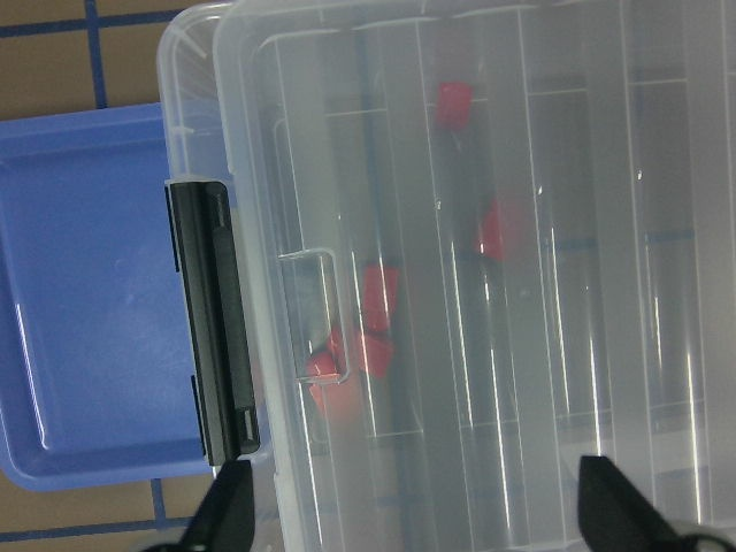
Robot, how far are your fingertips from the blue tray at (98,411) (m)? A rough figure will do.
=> ~0.44m
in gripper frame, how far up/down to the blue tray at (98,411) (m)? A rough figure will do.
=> down 0.11m
